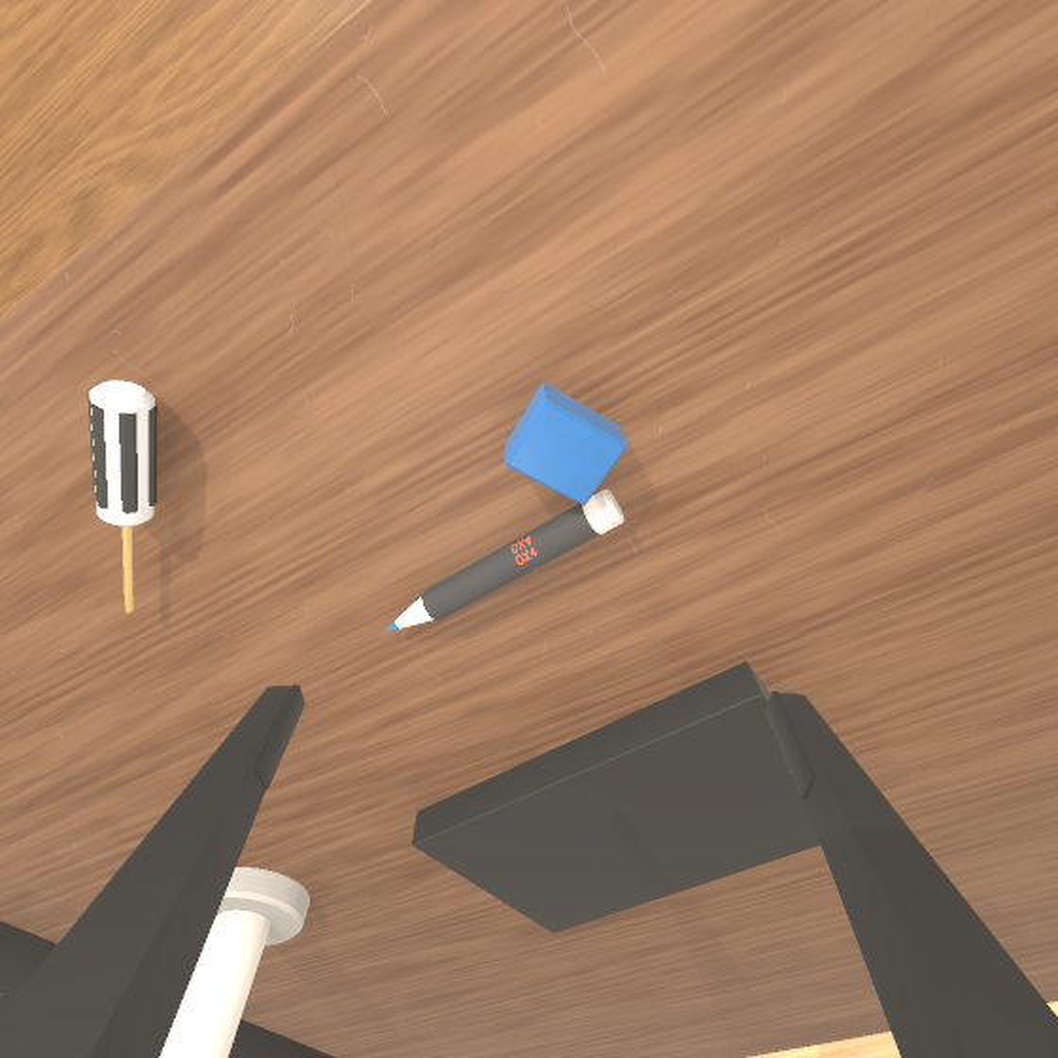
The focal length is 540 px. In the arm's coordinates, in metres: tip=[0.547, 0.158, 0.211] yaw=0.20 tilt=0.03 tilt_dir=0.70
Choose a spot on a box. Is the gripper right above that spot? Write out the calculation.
Box: pixel (630, 809)
Going straight down, the gripper lands at: (528, 473)
Gap right in the picture ≈ 0.065 m
Gap up in the picture ≈ -0.236 m
Picture right, in the arm's axes = (cos(yaw), sin(yaw)) = (cos(0.20), sin(0.20)) = (0.980, 0.199)
Picture up, in the arm's axes = (-sin(yaw), cos(yaw)) = (-0.199, 0.980)
Move = gap right * picture right + gap up * picture up = 0.065 * (0.980, 0.199) + (-0.236) * (-0.199, 0.980) = (0.111, -0.218) m
Goal = tip + move = (0.547, 0.158) + (0.111, -0.218) = (0.658, -0.060) m
Length of the move = sqrt(0.111^2 + (-0.218)^2) = 0.245 m
Lined up (within 0.02 m)? 0.245 >= 0.02, so no
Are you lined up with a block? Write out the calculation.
Block: pixel (563, 444)
Going straight down, the gripper lands at: (528, 473)
Gap right in the picture ≈ 0.014 m
Gap up in the picture ≈ 0.013 m
Picture right, in the arm's axes = (cos(yaw), sin(yaw)) = (cos(0.20), sin(0.20)) = (0.980, 0.199)
Picture up, in the arm's axes = (-sin(yaw), cos(yaw)) = (-0.199, 0.980)
Move = gap right * picture right + gap up * picture up = 0.014 * (0.980, 0.199) + 0.013 * (-0.199, 0.980) = (0.011, 0.016) m
Goal = tip + move = (0.547, 0.158) + (0.011, 0.016) = (0.558, 0.174) m
Length of the move = sqrt(0.011^2 + 0.016^2) = 0.019 m
Lined up (within 0.02 m)? 0.019 < 0.02, so yes
